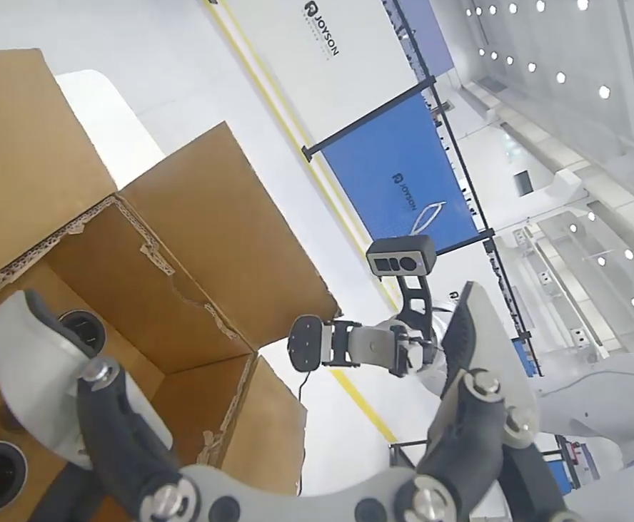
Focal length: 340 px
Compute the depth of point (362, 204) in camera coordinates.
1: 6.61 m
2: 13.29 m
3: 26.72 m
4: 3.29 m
4: 3.29 m
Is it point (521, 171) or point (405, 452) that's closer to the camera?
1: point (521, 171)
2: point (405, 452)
2: point (405, 452)
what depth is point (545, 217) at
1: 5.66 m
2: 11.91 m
1: 5.66 m
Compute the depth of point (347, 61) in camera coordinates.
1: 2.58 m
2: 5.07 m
1: 2.58 m
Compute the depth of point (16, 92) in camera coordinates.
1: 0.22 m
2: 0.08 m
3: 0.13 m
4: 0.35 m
1: 0.22 m
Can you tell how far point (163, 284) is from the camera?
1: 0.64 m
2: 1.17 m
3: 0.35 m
3: 0.35 m
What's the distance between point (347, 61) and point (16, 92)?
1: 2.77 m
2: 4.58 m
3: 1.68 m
1: 2.77 m
